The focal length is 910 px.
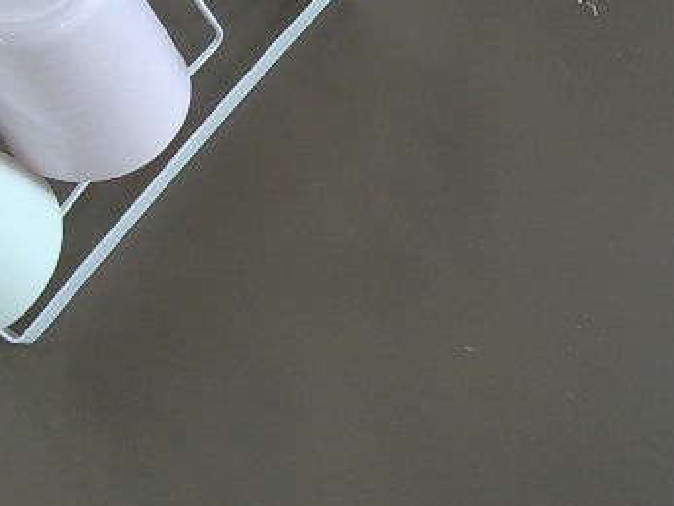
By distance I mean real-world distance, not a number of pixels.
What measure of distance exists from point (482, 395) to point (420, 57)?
16.4cm

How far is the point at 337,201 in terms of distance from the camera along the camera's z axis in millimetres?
433

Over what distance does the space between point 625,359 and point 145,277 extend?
0.225m

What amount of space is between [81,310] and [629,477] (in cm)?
26.1

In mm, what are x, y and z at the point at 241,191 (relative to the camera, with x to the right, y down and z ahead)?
(-45, -30, 439)

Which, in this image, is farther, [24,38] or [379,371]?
[379,371]

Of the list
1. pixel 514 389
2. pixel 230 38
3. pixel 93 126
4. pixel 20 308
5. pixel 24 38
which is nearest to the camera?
pixel 24 38

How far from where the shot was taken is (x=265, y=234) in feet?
1.424

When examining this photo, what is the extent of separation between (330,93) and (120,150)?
0.132 m

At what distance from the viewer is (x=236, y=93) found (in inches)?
17.29

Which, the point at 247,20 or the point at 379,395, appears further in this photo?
the point at 247,20

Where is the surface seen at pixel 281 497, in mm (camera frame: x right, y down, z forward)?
(-24, 108, 415)

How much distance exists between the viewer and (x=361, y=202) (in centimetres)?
43.2

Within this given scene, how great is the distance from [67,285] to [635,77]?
0.937 feet

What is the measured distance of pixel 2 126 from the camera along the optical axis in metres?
0.336

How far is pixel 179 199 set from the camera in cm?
44.1

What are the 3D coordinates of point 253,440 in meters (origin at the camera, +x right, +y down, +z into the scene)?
(-0.037, 0.084, 0.420)

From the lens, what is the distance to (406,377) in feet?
1.370

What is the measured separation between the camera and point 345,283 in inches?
16.81

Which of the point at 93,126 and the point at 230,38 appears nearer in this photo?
the point at 93,126

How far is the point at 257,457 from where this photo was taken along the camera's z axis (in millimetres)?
419

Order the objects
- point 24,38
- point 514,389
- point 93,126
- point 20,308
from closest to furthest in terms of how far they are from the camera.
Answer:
point 24,38, point 93,126, point 20,308, point 514,389

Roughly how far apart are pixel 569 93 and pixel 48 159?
239 millimetres
